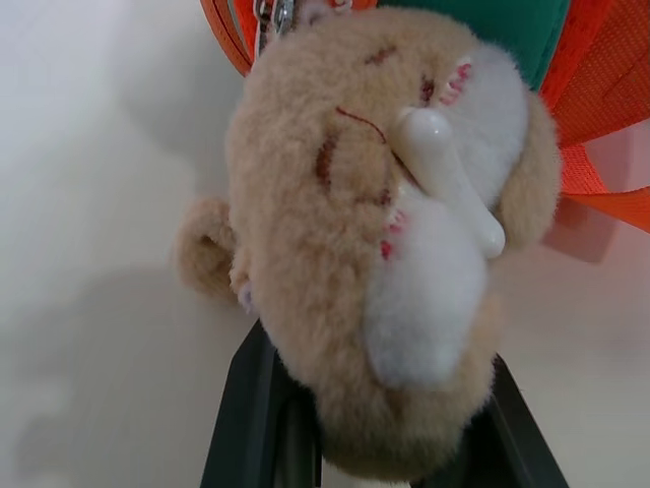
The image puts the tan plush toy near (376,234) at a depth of 5.8 cm.
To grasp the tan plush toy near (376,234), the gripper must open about 4.6 cm.
